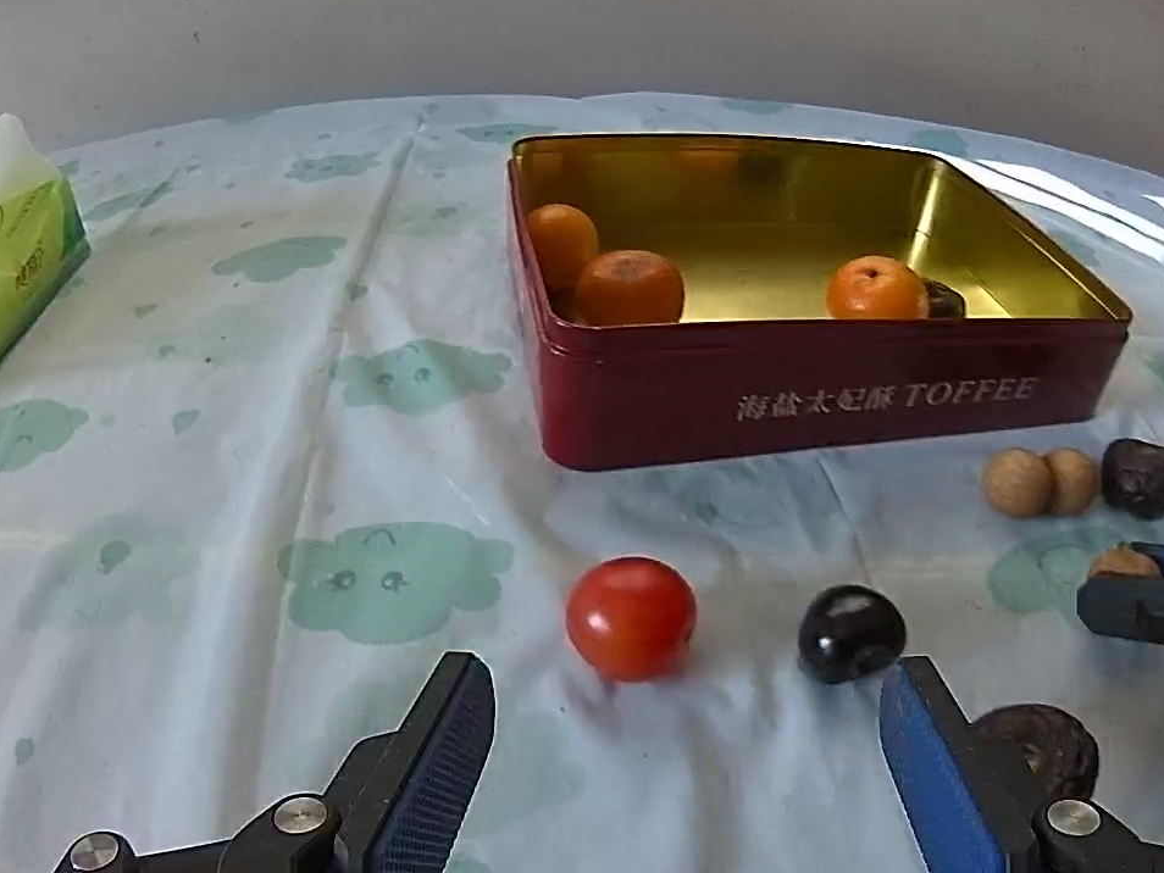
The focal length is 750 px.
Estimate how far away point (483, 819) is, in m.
0.15
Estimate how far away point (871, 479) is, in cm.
24.7
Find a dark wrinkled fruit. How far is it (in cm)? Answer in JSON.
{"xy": [1143, 477], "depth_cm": 23.4}
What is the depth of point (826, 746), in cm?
17.4
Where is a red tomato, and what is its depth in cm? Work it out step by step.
Position in the image: (628, 610)
Edge pixels: (565, 618), (694, 618)
Size in pixels = 694 - 565 = 129 px
Physical size: about 3.0 cm
Depth = focal length * physical size / size in pixels = 750 * 3.0 / 129 = 17.4 cm
